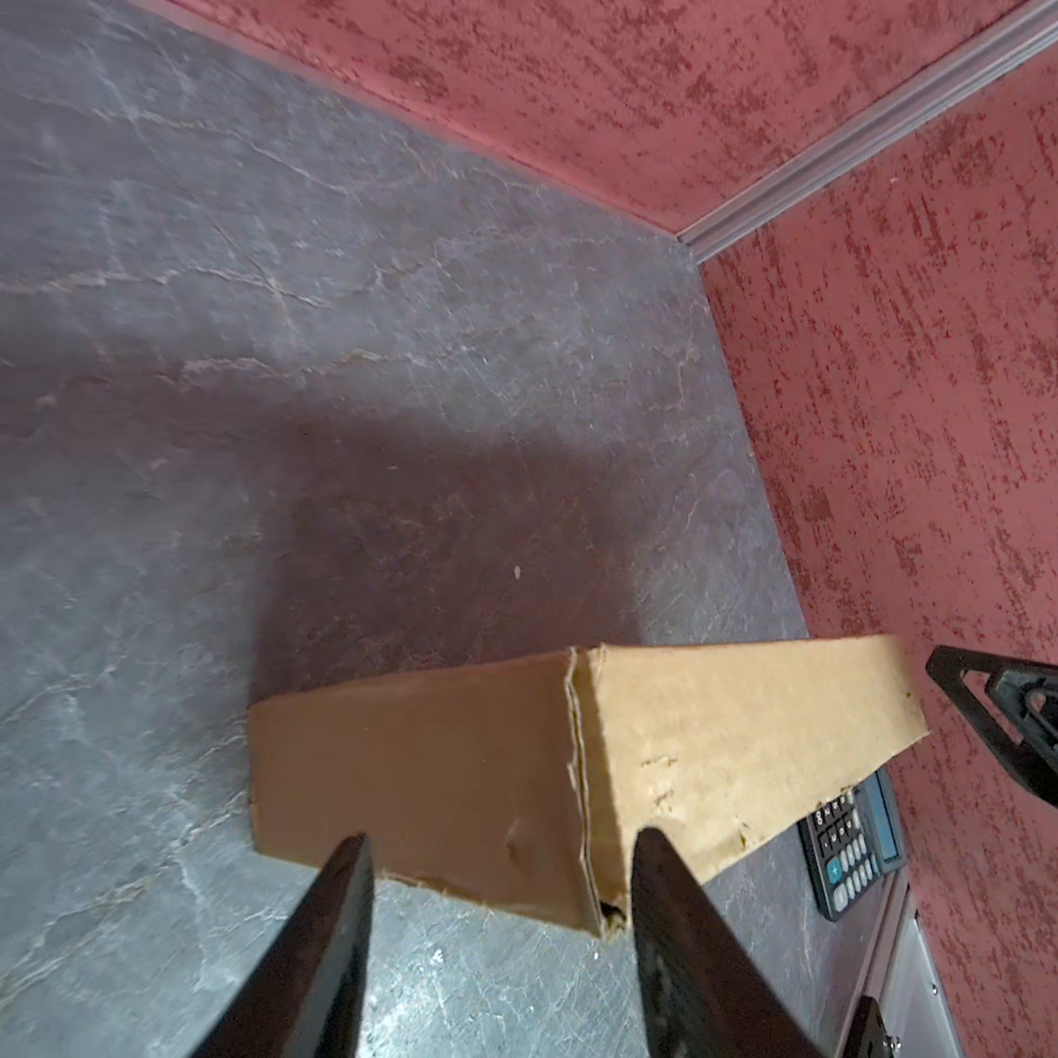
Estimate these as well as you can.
Measure longest side of the cardboard. Tell me briefly.
It comes to about 21.5 centimeters.

distance camera the black calculator
Tell me briefly.
That's 56.7 centimeters.

what depth is the cardboard at
Tell me briefly.
Maybe 13.3 centimeters.

